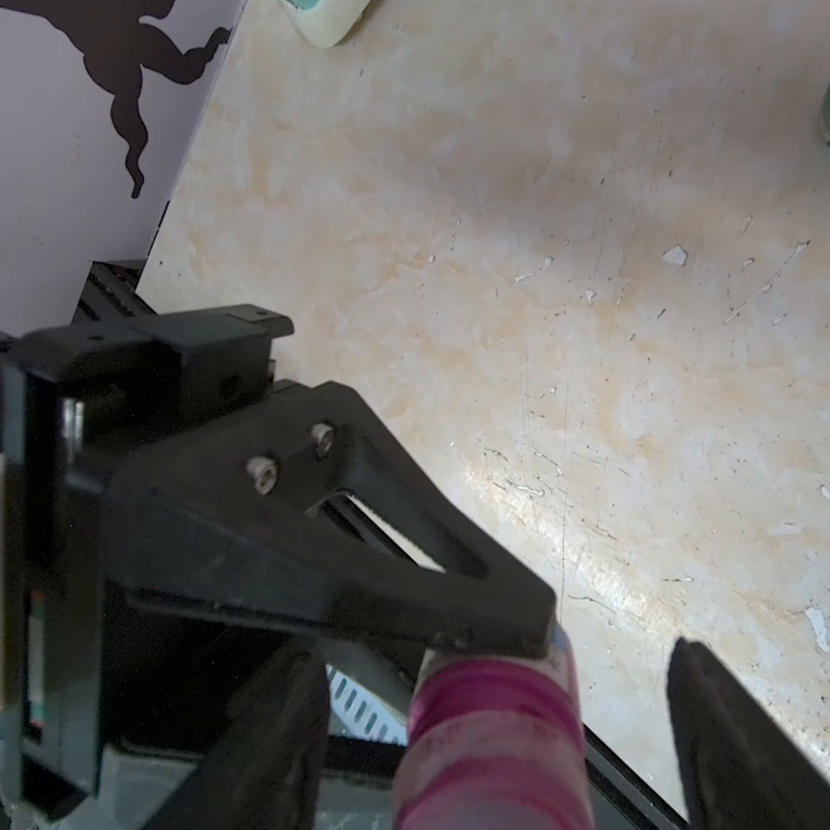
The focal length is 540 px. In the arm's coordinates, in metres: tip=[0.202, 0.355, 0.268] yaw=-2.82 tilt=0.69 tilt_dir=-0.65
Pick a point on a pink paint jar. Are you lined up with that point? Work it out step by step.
Pink paint jar: at (495, 747)
Spot straight below the gripper: (497, 678)
Offset right in the image ≈ 0.003 m
Offset up in the image ≈ -0.006 m
Image right, in the arm's axes = (cos(yaw), sin(yaw)) = (cos(-2.82), sin(-2.82)) = (-0.949, -0.316)
Image up, in the arm's axes = (-sin(yaw), cos(yaw)) = (0.316, -0.949)
Move = offset right * image right + offset up * image up = 0.003 * (-0.949, -0.316) + (-0.006) * (0.316, -0.949) = (-0.005, 0.005) m
Goal = tip + move = (0.202, 0.355) + (-0.005, 0.005) = (0.197, 0.360) m
Distance to move = sqrt((-0.005)^2 + 0.005^2) = 0.007 m
Lined up (within 0.02 m)? 0.007 < 0.02, so yes
